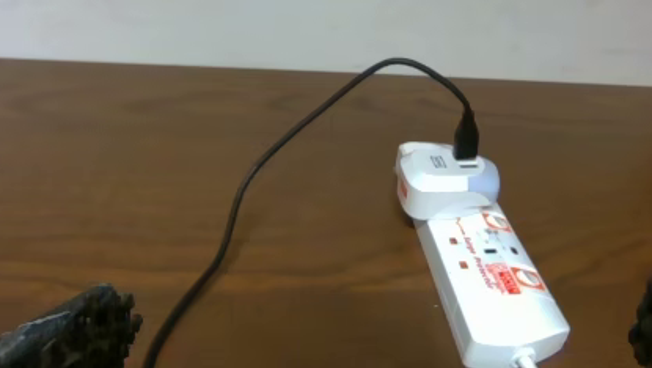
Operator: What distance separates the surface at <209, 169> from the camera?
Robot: 435 mm.
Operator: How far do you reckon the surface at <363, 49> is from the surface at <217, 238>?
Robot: 336 mm.
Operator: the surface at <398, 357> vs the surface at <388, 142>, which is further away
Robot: The surface at <388, 142>.
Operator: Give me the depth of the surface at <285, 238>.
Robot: 370 mm.
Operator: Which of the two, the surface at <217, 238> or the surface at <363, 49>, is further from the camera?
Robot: The surface at <363, 49>.
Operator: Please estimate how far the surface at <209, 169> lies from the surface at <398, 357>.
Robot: 228 mm.
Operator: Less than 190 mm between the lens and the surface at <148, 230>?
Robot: No.
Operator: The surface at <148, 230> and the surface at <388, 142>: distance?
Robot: 229 mm.
